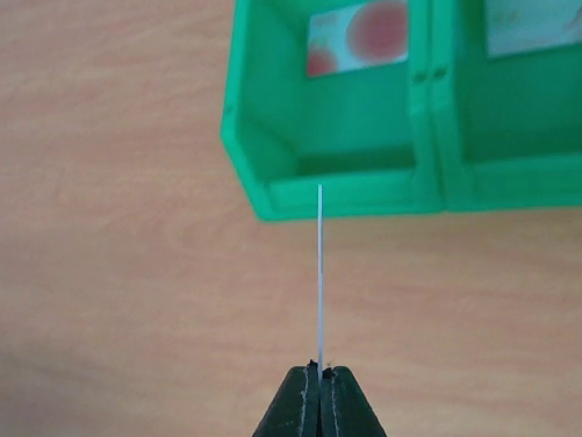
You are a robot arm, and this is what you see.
Estimate depth: point (550, 72). Roughly is fine.

~27 centimetres.

Checking: how far is point (447, 393) from my camera right now? Roughly is fine.

~25 centimetres.

Point (445, 414) — depth? Roughly is fine.

~25 centimetres.

